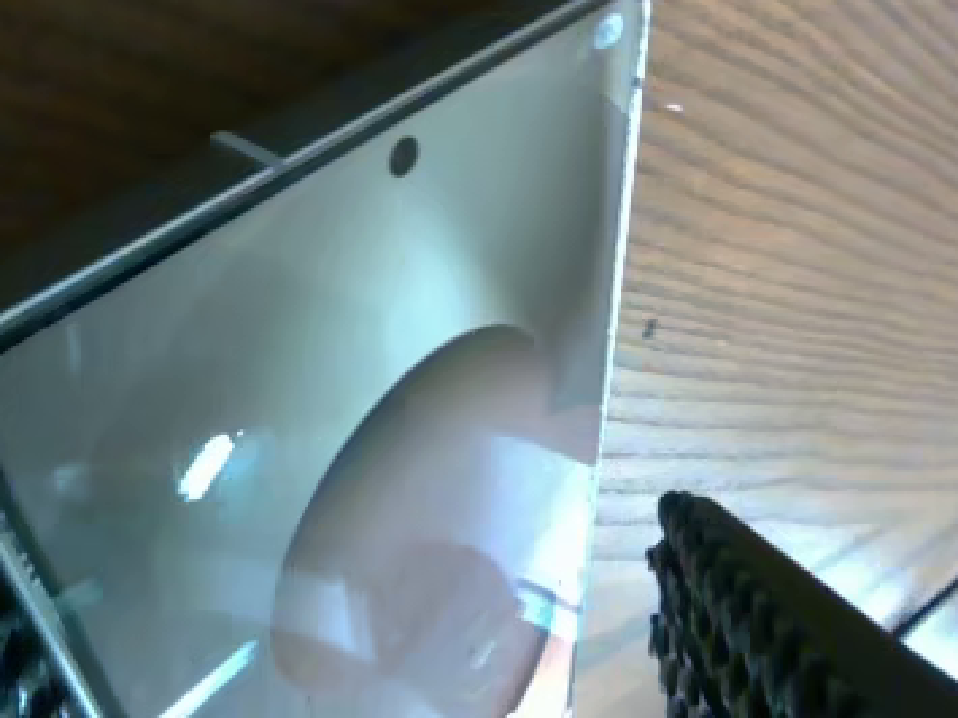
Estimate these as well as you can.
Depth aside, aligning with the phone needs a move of 1.2cm left and 2.6cm up.
